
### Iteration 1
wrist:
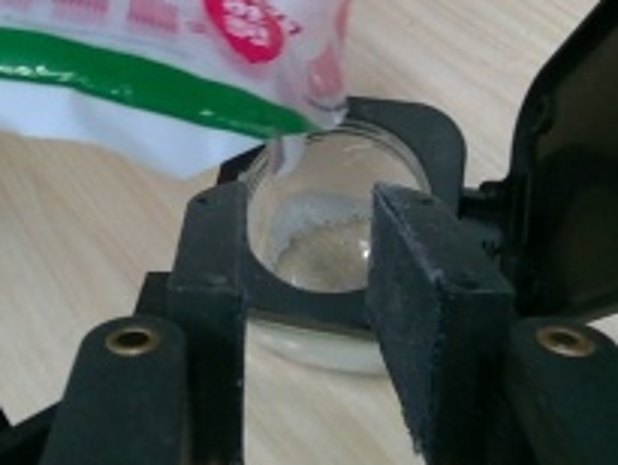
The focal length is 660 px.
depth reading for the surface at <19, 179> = 31 cm
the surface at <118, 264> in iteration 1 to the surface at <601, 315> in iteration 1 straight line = 21 cm
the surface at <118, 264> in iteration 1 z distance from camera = 29 cm

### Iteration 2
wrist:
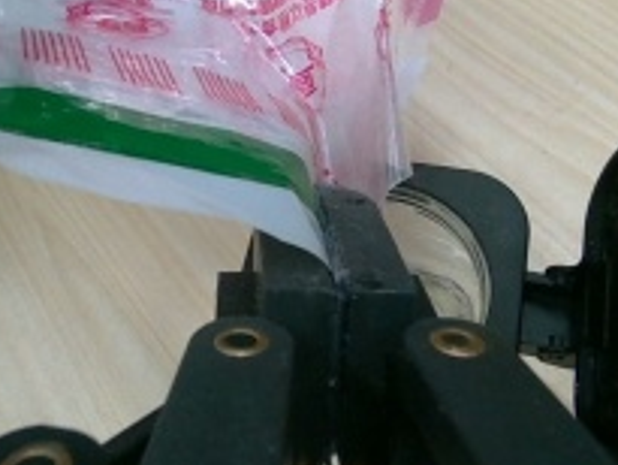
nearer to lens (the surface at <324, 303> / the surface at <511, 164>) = the surface at <324, 303>
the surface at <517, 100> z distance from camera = 29 cm
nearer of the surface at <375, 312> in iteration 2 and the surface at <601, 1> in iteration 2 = the surface at <375, 312> in iteration 2
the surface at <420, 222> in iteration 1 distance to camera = 9 cm
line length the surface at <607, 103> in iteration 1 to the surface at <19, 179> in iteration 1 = 26 cm
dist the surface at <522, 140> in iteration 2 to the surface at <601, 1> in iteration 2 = 8 cm
